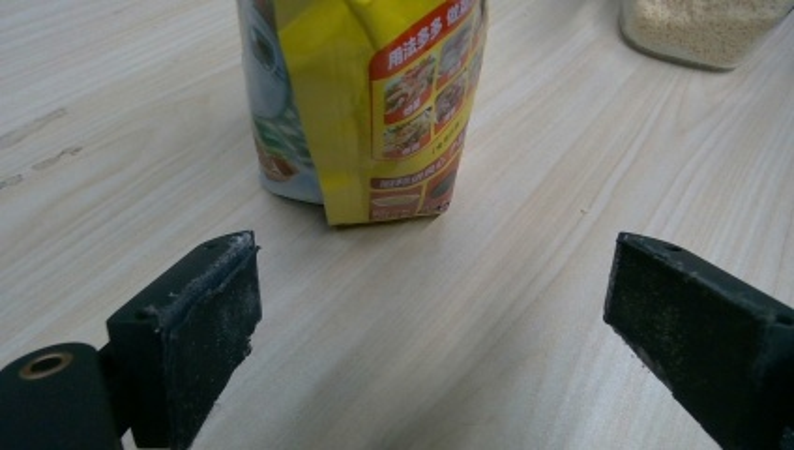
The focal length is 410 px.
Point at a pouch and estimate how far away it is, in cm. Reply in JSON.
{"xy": [375, 104], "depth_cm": 9.1}
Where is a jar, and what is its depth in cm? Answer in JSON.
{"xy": [703, 29], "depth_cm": 21.3}
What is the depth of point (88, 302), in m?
0.137
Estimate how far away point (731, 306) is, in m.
0.063
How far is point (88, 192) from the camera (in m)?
0.161
